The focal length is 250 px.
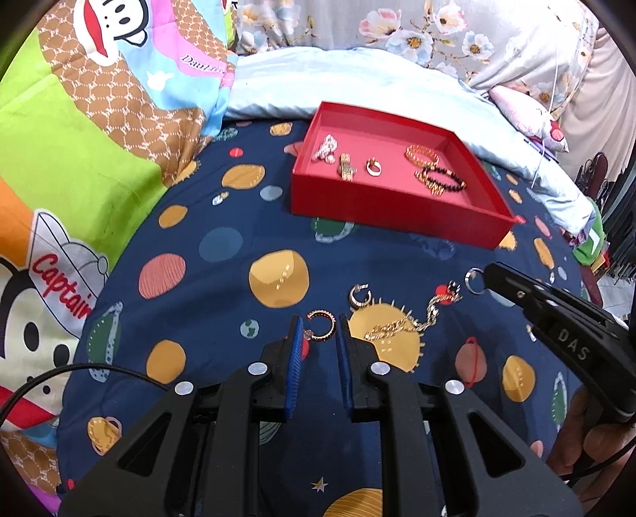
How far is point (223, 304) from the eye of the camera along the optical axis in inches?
6.78

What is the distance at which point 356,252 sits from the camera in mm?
211

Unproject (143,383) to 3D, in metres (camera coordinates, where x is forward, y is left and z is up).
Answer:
(0.124, 0.124, -0.089)

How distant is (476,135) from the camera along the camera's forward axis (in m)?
0.415

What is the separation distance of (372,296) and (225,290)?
116mm

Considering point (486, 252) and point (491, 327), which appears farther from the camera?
point (486, 252)

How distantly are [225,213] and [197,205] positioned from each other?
0.127 ft

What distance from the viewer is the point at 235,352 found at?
153 mm

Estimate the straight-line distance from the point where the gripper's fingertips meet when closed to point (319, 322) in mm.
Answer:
46

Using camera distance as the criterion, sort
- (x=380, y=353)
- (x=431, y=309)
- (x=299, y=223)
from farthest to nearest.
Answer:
(x=299, y=223) → (x=431, y=309) → (x=380, y=353)

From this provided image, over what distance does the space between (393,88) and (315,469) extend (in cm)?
74.3

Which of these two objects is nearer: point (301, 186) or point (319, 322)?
point (319, 322)

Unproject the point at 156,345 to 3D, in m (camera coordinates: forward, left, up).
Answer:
(0.144, 0.120, -0.065)

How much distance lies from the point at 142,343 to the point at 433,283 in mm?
248

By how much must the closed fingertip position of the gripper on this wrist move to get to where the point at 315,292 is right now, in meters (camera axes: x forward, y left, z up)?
(0.058, 0.002, 0.009)

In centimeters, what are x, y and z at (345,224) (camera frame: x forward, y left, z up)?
(23.5, -2.7, 3.3)

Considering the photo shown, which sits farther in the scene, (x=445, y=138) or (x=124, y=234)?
(x=445, y=138)

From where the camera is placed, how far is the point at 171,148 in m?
0.260

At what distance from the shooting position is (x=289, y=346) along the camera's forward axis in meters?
0.094

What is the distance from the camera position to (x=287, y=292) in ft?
0.602

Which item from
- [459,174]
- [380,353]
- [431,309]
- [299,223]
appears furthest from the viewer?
[459,174]

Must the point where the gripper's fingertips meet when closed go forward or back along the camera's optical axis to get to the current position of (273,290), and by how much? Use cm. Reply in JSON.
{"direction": "forward", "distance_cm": 5.0}

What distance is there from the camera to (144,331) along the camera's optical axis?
148 mm

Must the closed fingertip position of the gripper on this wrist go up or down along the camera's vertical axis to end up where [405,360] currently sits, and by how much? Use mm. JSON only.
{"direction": "down", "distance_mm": 40}

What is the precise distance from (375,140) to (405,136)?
0.203 feet

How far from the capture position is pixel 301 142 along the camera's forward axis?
1.094 feet

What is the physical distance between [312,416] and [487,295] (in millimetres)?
197
